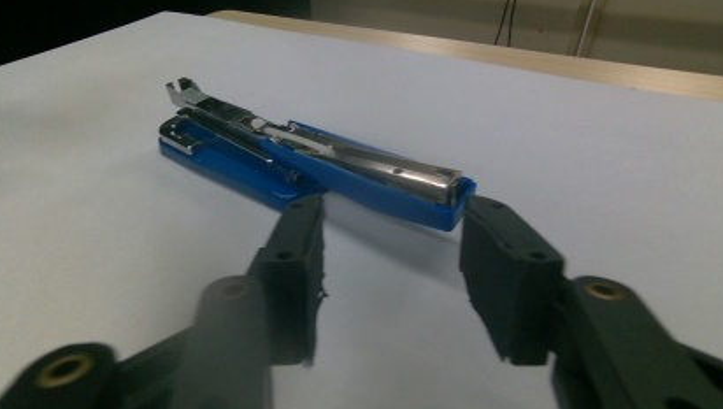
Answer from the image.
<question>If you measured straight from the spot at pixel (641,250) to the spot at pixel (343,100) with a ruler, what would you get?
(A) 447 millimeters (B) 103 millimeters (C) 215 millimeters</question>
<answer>C</answer>
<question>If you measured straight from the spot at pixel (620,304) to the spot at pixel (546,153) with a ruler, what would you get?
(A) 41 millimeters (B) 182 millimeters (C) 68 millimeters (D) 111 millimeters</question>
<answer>B</answer>
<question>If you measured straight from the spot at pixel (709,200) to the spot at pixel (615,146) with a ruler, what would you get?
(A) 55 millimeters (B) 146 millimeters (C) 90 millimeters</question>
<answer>A</answer>
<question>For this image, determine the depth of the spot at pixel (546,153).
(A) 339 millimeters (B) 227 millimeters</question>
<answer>B</answer>
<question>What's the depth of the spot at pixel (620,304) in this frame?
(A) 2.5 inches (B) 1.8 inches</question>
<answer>A</answer>
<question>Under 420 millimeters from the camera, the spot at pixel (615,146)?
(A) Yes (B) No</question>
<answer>A</answer>
